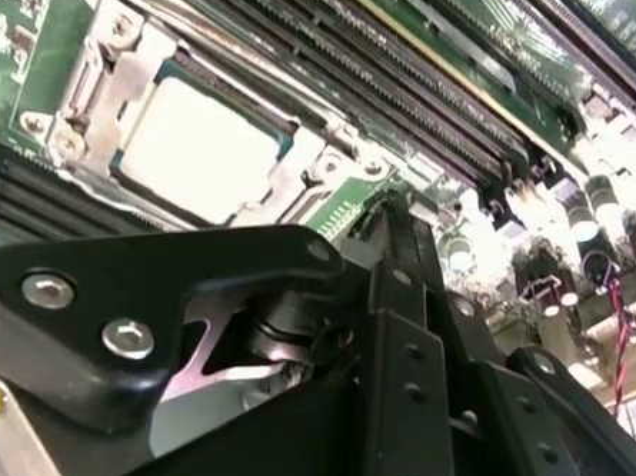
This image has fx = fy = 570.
The camera depth at pixel (x=368, y=245) is 140 millimeters.
From the lens, pixel (x=370, y=433) is about 72 millimeters away.
The straight-line distance between pixel (x=370, y=433) and the cpu at (x=202, y=150) is 126 millimeters.
The cpu at (x=202, y=150) appears at a camera distance of 178 millimeters.
Weighing pixel (x=133, y=309) against pixel (x=346, y=213) for camera distance, the nearer is pixel (x=133, y=309).
